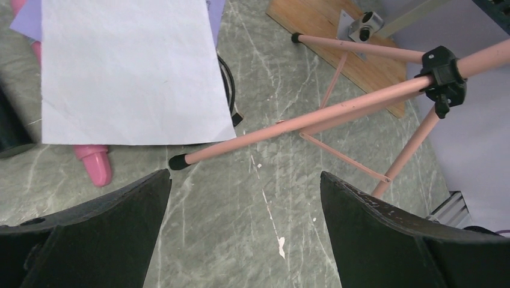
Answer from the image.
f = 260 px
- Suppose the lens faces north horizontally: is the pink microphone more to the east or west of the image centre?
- West
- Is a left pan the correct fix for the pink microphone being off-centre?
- Yes
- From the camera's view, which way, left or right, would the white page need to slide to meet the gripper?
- Right
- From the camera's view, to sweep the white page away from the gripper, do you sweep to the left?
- Yes
